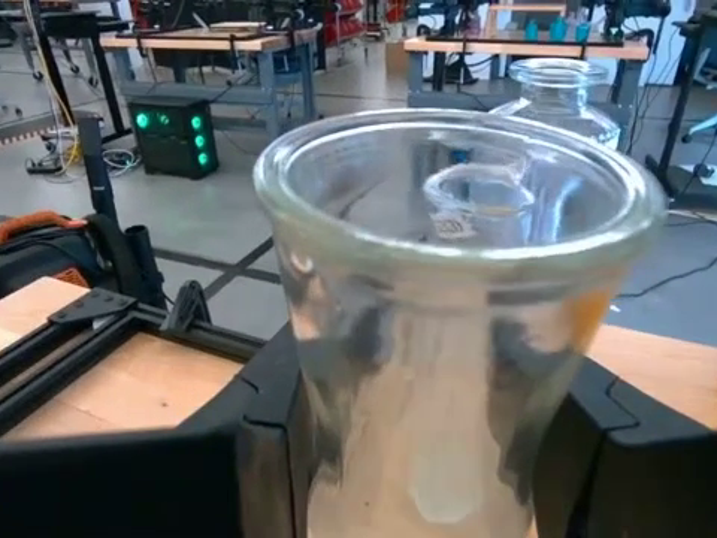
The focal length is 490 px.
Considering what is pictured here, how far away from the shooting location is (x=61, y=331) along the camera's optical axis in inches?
18.45

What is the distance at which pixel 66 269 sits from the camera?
121.7 cm

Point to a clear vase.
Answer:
(453, 299)

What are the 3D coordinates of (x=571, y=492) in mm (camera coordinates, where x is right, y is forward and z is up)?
(32, 72, -34)

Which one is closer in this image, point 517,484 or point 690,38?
point 517,484

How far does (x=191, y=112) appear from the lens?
9.463ft

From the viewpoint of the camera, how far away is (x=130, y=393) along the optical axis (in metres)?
0.423

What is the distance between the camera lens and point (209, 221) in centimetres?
254.4

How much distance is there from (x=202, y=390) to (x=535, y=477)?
38.5 cm

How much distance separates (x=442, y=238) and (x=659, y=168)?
10.685ft

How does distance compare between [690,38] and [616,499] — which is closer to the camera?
[616,499]

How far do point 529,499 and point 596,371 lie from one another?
0.026 m

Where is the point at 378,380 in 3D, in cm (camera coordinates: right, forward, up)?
(0.3, 6.4, -1.5)

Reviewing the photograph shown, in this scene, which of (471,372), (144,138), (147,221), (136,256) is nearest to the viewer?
(471,372)

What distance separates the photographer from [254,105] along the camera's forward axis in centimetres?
305.9

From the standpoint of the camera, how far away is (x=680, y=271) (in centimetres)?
207.4

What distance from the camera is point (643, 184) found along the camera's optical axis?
0.213 feet

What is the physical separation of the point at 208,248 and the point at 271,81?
121.5cm
